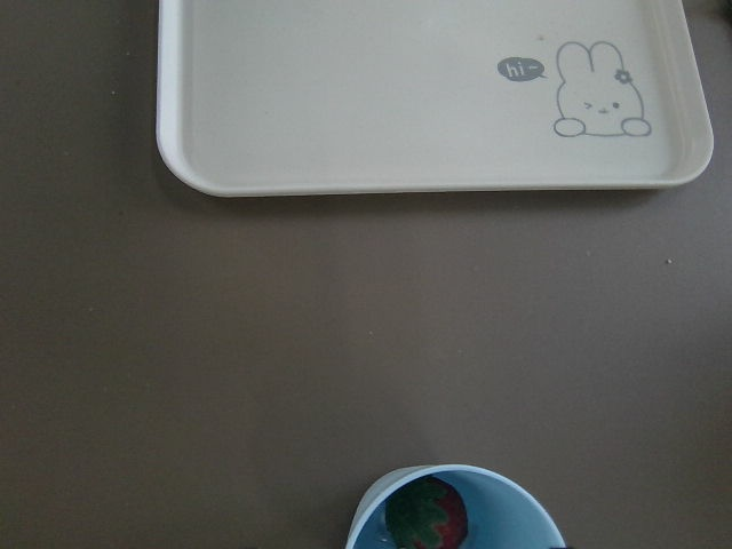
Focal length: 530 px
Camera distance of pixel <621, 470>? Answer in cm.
about 26.7 centimeters

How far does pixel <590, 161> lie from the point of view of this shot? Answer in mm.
about 303 millimeters

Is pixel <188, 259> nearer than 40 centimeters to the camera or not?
yes

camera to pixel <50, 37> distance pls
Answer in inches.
about 11.4 inches

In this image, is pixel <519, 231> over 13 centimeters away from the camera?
yes

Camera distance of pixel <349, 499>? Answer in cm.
about 25.1 centimeters

